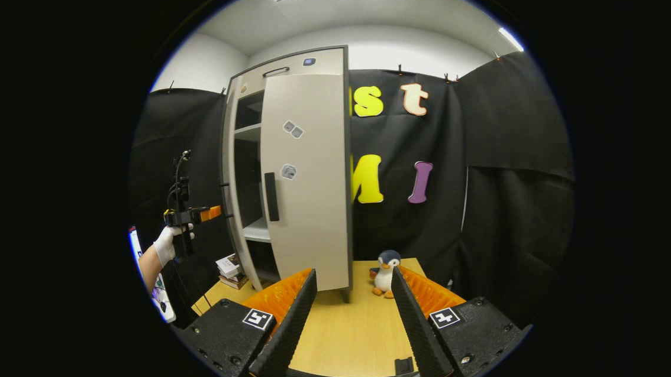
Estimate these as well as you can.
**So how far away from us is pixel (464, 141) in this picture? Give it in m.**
0.962 meters.

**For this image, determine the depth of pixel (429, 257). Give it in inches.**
44.2 inches.

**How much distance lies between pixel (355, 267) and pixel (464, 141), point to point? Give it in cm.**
122.1 centimeters.

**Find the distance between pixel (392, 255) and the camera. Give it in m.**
0.678 meters.

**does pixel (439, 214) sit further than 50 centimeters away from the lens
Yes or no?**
Yes.

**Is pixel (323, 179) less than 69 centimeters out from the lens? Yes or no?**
Yes.

